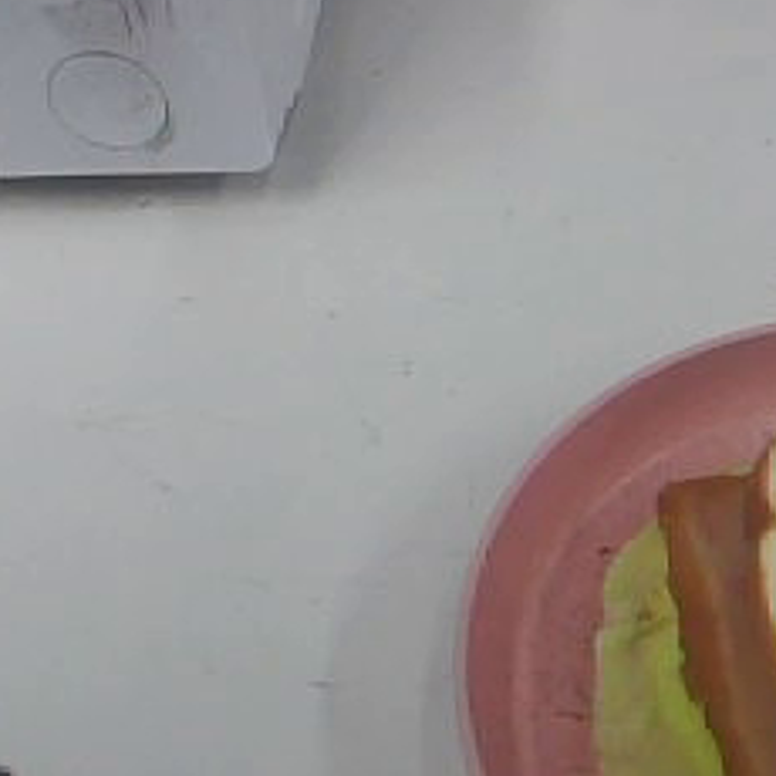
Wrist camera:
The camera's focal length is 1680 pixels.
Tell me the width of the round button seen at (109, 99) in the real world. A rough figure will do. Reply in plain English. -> The physical width of the round button seen at (109, 99) comes out to 4cm.
